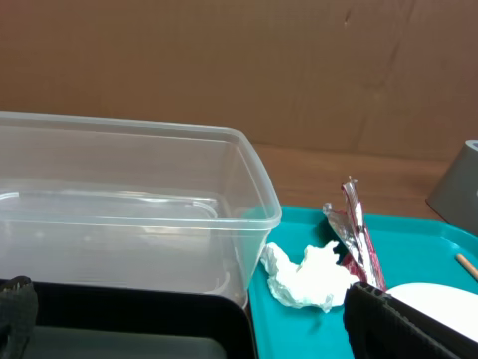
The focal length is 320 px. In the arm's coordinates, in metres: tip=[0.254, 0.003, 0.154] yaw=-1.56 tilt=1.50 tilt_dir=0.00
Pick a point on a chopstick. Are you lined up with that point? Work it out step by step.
Chopstick: at (475, 273)
Going straight down, the gripper lands: below the image
Gap right in the image ≈ 0.329 m
Gap up in the image ≈ 0.187 m
Image right, in the arm's axes = (cos(yaw), sin(yaw)) = (cos(-1.56), sin(-1.56)) = (0.011, -1.000)
Image up, in the arm's axes = (-sin(yaw), cos(yaw)) = (1.000, 0.011)
Move = gap right × image right + gap up × image up = 0.329 × (0.011, -1.000) + 0.187 × (1.000, 0.011) = (0.191, -0.327) m
Target = tip + move = (0.254, 0.003) + (0.191, -0.327) = (0.445, -0.324) m
Length of the move = √(0.191² + (-0.327)²) = 0.379 m
Lined up (within 0.02 m)? 0.379 ≥ 0.02, so no
